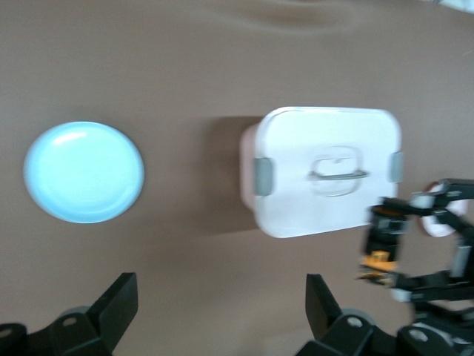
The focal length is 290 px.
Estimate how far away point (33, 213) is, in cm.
51.1
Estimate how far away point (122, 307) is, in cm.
13.4
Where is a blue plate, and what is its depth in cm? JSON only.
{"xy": [83, 170], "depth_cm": 52.5}
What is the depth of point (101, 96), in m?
0.525
